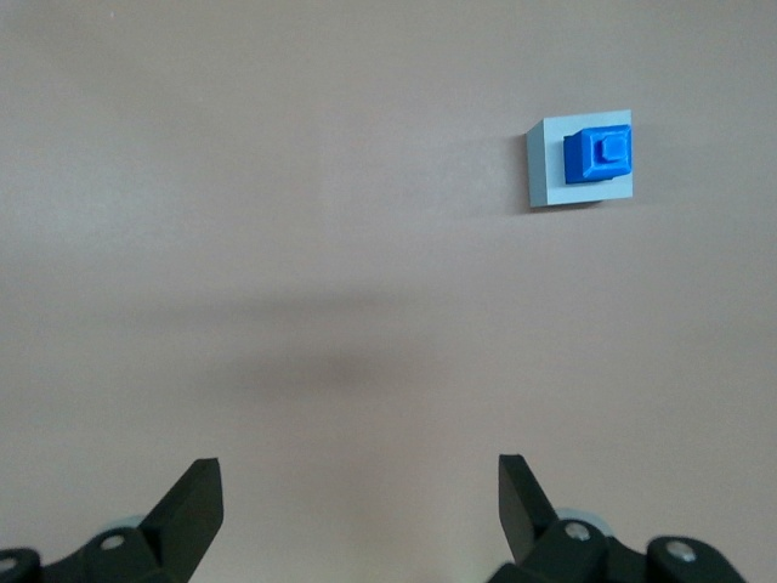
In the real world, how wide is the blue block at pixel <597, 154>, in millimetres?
64 mm
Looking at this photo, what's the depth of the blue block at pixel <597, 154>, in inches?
18.0 in
